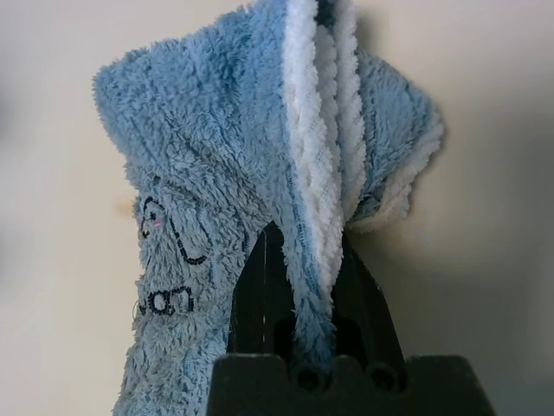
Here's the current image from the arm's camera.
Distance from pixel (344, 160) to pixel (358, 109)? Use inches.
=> 0.7
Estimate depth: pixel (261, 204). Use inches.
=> 4.8
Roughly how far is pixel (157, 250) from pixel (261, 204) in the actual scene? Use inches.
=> 1.7
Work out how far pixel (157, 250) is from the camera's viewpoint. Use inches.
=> 5.0
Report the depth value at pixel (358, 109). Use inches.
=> 4.2
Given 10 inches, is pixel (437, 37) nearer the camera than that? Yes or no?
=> Yes
